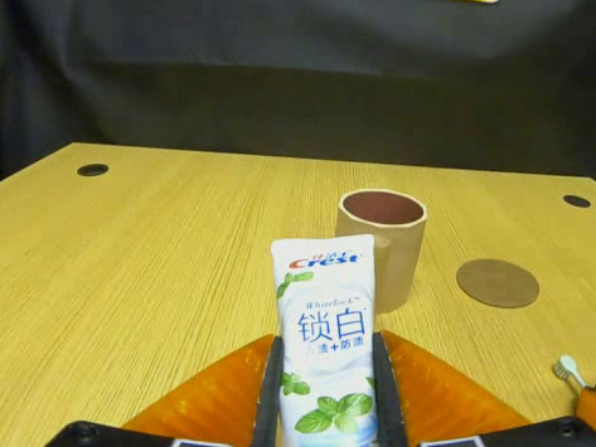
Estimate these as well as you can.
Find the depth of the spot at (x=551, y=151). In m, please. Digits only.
0.647

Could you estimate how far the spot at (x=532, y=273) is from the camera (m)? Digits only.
0.382

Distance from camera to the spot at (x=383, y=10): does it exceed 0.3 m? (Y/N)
Y

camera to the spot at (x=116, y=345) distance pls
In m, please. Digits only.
0.271

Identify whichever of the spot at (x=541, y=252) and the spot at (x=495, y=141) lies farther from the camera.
spot at (x=495, y=141)

